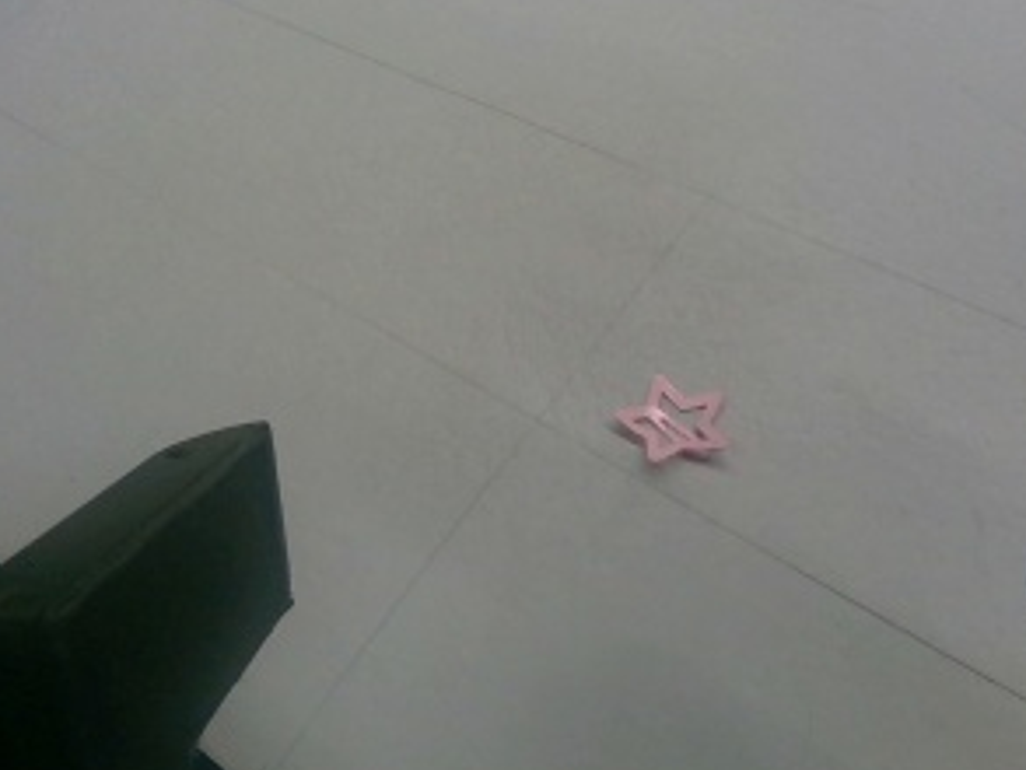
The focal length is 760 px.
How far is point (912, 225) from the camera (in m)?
0.229
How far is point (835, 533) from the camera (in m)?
0.185
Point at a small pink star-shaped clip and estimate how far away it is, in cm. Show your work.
Pixel: (674, 439)
Edge pixels: (621, 421), (716, 413)
Apparent size = √((716 - 621)² + (421 - 413)²) = 95 px
Real size ≈ 2.5 cm
Depth = focal length · real size / apparent size = 760 · 2.5 / 95 = 20.0 cm
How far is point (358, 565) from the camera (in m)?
0.191
